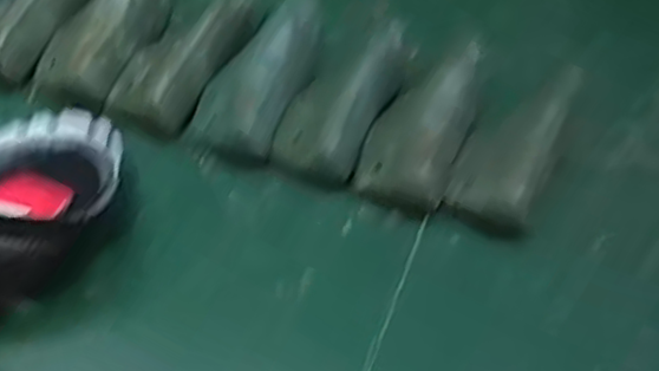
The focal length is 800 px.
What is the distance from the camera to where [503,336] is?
0.59m

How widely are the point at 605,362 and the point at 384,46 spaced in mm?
308

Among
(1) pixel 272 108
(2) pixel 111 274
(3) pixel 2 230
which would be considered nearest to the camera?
(3) pixel 2 230

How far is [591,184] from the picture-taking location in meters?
0.67

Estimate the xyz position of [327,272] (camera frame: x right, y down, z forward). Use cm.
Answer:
(-0.1, 6.7, 61.9)

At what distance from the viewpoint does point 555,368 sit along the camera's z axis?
56.9cm

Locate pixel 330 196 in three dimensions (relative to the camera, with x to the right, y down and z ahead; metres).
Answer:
(0.000, 0.009, 0.669)

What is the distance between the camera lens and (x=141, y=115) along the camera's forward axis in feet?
2.23

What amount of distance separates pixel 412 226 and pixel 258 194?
132 millimetres

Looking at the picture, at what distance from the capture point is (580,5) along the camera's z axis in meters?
0.80

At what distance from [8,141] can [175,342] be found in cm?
22.7

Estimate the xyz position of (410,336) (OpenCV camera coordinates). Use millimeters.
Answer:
(59, 110, 582)

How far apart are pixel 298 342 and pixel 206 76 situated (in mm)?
258

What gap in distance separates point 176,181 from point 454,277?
0.24 meters

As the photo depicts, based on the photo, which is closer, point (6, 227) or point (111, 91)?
point (6, 227)

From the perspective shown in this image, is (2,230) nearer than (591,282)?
Yes

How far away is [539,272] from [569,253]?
0.103 ft

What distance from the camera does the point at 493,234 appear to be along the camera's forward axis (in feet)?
2.09

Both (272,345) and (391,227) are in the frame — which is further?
(391,227)

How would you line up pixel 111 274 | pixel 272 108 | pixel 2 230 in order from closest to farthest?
1. pixel 2 230
2. pixel 111 274
3. pixel 272 108

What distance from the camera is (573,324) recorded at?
0.59m

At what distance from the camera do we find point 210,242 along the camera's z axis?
0.63m

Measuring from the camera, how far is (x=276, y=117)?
0.68m
